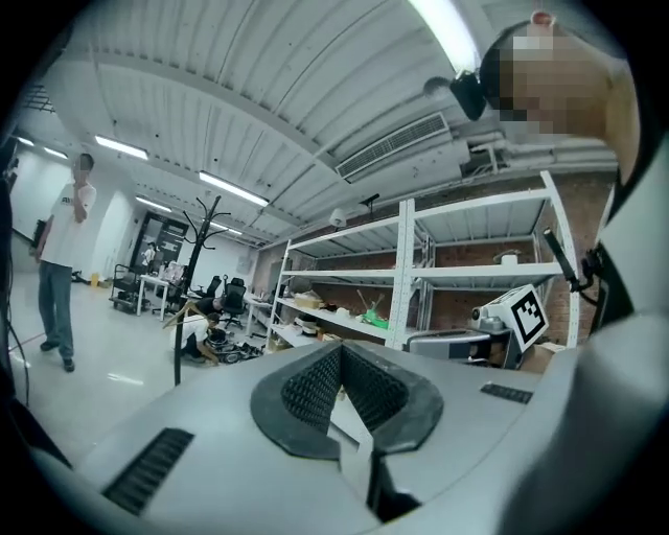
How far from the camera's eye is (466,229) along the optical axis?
105.0 cm

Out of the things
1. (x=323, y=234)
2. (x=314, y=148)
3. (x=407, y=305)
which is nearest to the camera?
(x=407, y=305)

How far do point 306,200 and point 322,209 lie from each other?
39.0 centimetres

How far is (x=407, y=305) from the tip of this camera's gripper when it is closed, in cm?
96.9

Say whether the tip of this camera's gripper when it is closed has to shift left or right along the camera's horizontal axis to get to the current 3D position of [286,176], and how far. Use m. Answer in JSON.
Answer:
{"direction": "left", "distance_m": 0.817}

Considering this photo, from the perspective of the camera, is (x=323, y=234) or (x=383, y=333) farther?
(x=323, y=234)

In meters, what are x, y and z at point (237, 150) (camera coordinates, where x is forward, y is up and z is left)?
(1.759, 1.658, 1.439)

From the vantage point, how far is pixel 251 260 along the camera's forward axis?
18.779 feet

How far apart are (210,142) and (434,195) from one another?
3105 mm

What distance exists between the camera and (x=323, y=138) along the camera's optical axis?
1.548 meters

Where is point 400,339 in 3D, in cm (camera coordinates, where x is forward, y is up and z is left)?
(91.2, -47.2, -40.5)

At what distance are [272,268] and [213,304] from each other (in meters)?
1.523

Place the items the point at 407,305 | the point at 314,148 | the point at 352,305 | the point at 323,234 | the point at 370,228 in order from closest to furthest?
the point at 407,305, the point at 370,228, the point at 314,148, the point at 352,305, the point at 323,234

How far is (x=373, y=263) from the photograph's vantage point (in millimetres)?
2008

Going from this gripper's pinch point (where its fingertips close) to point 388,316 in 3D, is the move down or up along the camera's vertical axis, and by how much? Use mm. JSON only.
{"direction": "down", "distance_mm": 525}

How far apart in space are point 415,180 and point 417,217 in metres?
0.825

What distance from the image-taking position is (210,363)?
154.0 cm

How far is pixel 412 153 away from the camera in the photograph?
1263 mm

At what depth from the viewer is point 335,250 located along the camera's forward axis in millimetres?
2259

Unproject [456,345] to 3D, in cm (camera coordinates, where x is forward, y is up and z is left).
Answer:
(14.9, -9.5, -14.1)

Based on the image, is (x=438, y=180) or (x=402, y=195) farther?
(x=402, y=195)

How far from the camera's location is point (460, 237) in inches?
47.75

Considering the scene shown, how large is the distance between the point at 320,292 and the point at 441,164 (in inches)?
94.94

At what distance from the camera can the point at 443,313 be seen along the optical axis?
4.195 ft

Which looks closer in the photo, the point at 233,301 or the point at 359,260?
the point at 359,260

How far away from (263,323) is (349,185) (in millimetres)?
3949

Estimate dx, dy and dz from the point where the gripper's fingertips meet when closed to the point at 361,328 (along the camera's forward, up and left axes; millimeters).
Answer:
(1016, -423, -170)
